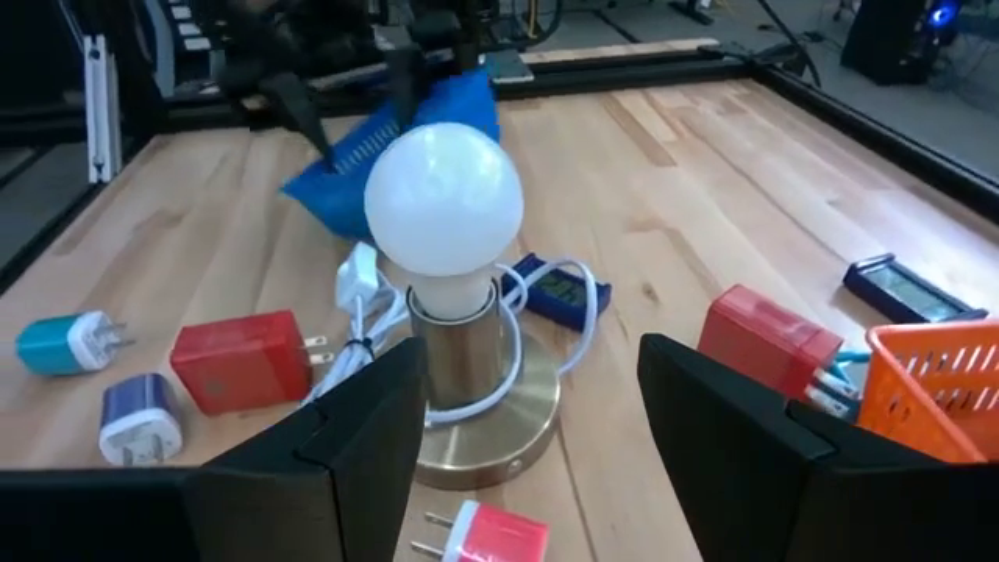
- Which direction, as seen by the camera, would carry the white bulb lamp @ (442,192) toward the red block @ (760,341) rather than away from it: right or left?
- right
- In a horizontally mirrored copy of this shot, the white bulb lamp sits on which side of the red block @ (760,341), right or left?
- right
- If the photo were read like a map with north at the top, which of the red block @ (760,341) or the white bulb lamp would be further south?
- the red block
